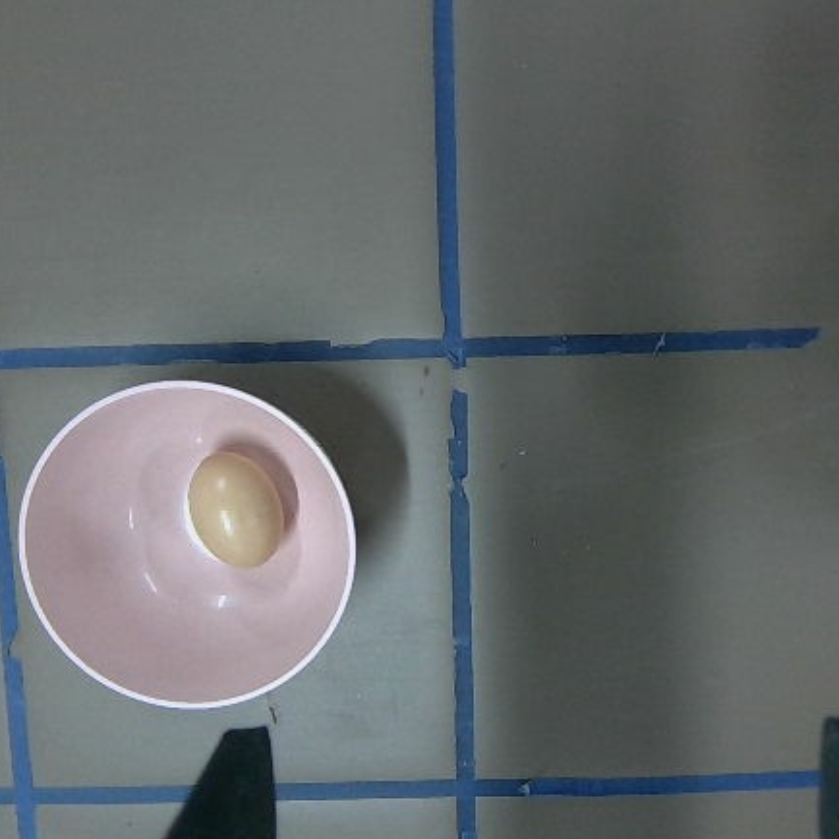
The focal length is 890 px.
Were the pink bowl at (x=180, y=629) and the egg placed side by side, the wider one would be the pink bowl.
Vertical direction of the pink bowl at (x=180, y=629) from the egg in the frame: down
